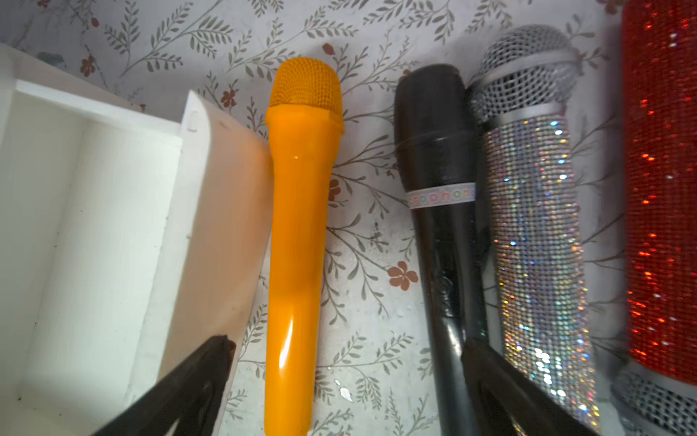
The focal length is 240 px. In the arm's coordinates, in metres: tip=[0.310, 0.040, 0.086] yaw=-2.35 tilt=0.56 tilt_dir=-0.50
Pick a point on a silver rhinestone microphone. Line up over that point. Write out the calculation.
Silver rhinestone microphone: at (536, 227)
Where the gripper would land: (365, 299)
Offset right in the picture ≈ 0.093 m
Offset up in the picture ≈ 0.047 m
Picture right, in the arm's axes = (cos(yaw), sin(yaw)) = (cos(-2.35), sin(-2.35)) = (-0.703, -0.711)
Picture up, in the arm's axes = (-sin(yaw), cos(yaw)) = (0.711, -0.703)
Move = offset right × picture right + offset up × picture up = 0.093 × (-0.703, -0.711) + 0.047 × (0.711, -0.703) = (-0.032, -0.099) m
New position = tip + move = (0.310, 0.040) + (-0.032, -0.099) = (0.278, -0.059) m
Length of the move = √((-0.032)² + (-0.099)²) = 0.104 m
Lined up before moving (within 0.02 m)? 0.104 ≥ 0.02, so no
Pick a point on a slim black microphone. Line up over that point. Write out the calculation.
Slim black microphone: at (437, 150)
Where the gripper would land: (365, 299)
Offset right in the picture ≈ 0.043 m
Offset up in the picture ≈ 0.085 m
Picture right, in the arm's axes = (cos(yaw), sin(yaw)) = (cos(-2.35), sin(-2.35)) = (-0.703, -0.711)
Picture up, in the arm's axes = (-sin(yaw), cos(yaw)) = (0.711, -0.703)
Move = offset right × picture right + offset up × picture up = 0.043 × (-0.703, -0.711) + 0.085 × (0.711, -0.703) = (0.030, -0.090) m
New position = tip + move = (0.310, 0.040) + (0.030, -0.090) = (0.340, -0.050) m
Length of the move = √(0.030² + (-0.090)²) = 0.095 m
Lined up before moving (within 0.02 m)? 0.095 ≥ 0.02, so no
